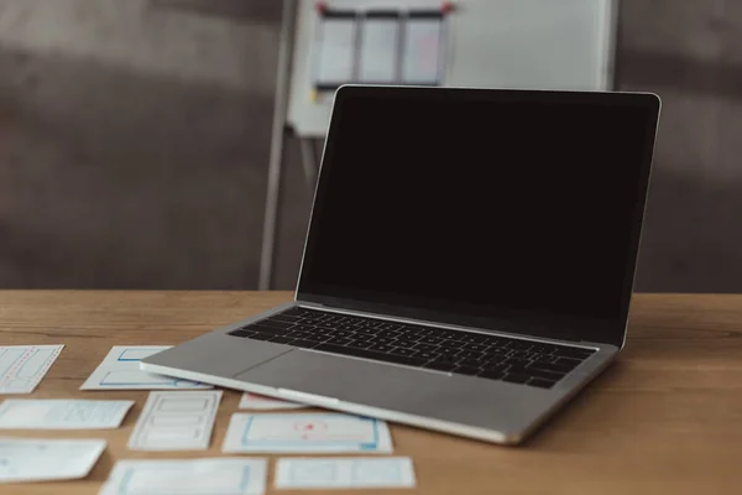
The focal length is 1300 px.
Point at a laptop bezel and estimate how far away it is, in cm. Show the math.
Position in the image: (507, 317)
Edge pixels: (309, 220), (638, 240)
Span in the image = √((638 − 309)² + (240 − 220)²) = 330 px
Physical span ≈ 26.4 cm
Distance from the camera = focal length × physical span ÷ span in the image = 1300 × 26.4 ÷ 330 = 104.0 cm
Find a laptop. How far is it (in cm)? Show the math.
Position in the image: (453, 260)
Edge pixels: (152, 371), (657, 123)
Span in the image = √((657 − 152)² + (371 − 123)²) = 563 px
Physical span ≈ 46.7 cm
Distance from the camera = focal length × physical span ÷ span in the image = 1300 × 46.7 ÷ 563 = 107.8 cm
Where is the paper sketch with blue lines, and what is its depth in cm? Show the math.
Position in the image: (306, 433)
Edge pixels: (226, 433), (390, 434)
Span in the image = √((390 − 226)² + (434 − 433)²) = 164 px
Physical span ≈ 10.9 cm
Distance from the camera = focal length × physical span ÷ span in the image = 1300 × 10.9 ÷ 164 = 86.4 cm
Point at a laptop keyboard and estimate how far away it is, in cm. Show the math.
Position in the image: (421, 345)
Edge pixels: (233, 331), (586, 358)
Span in the image = √((586 − 233)² + (358 − 331)²) = 354 px
Physical span ≈ 27.6 cm
Distance from the camera = focal length × physical span ÷ span in the image = 1300 × 27.6 ÷ 354 = 101.4 cm
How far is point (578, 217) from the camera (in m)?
1.07
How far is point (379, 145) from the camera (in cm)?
117.0
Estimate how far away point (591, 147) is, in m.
1.08
